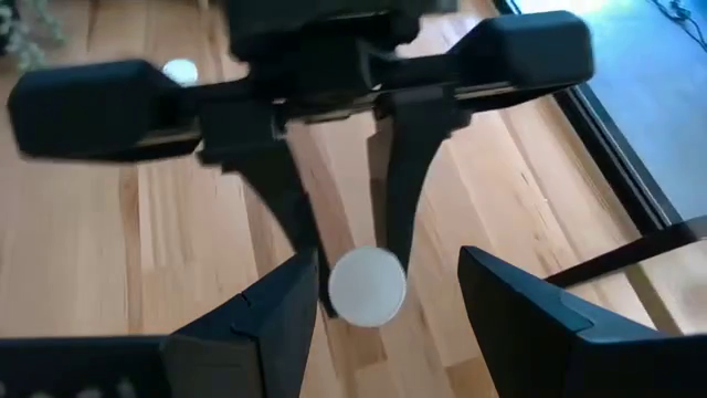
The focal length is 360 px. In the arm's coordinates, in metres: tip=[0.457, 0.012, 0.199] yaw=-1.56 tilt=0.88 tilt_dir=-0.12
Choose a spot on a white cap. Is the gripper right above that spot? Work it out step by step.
White cap: pixel (367, 280)
Where the gripper would land: (390, 266)
Error right in the image ~ -0.007 m
Error up in the image ~ -0.004 m
Image right, in the arm's axes = (cos(yaw), sin(yaw)) = (cos(-1.56), sin(-1.56)) = (0.011, -1.000)
Image up, in the arm's axes = (-sin(yaw), cos(yaw)) = (1.000, 0.011)
Move = error right * image right + error up * image up = -0.007 * (0.011, -1.000) + (-0.004) * (1.000, 0.011) = (-0.004, 0.007) m
Goal = tip + move = (0.457, 0.012) + (-0.004, 0.007) = (0.453, 0.019) m
Length of the move = sqrt((-0.004)**2 + 0.007**2) = 0.008 m
Lined up (within 0.02 m)? 0.008 < 0.02, so yes
